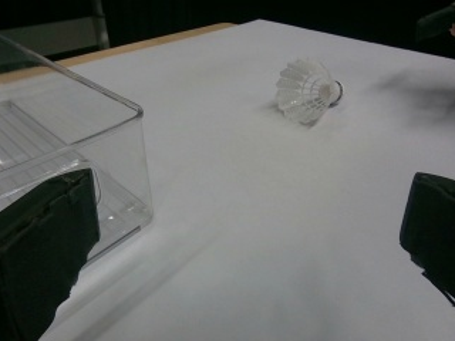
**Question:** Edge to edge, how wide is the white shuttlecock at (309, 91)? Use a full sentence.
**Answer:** To fit around the white shuttlecock at (309, 91), the fingers should spread 5.7 cm.

